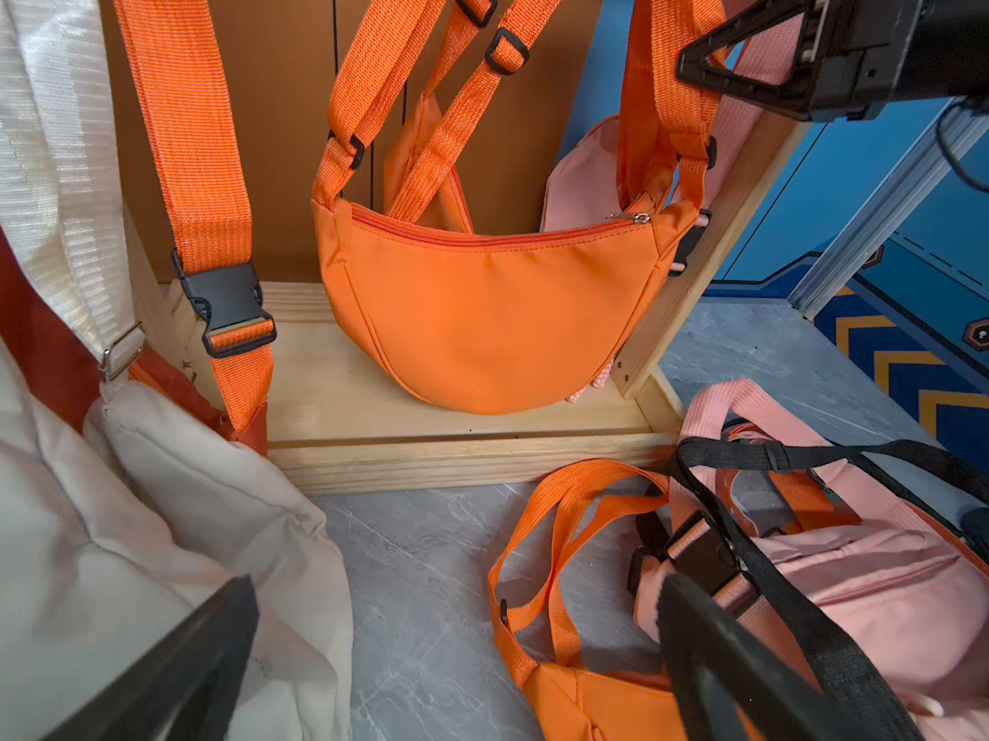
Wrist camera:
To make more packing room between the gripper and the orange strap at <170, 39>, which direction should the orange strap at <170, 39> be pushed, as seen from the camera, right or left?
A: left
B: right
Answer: A
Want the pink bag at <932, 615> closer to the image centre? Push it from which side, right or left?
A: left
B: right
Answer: B
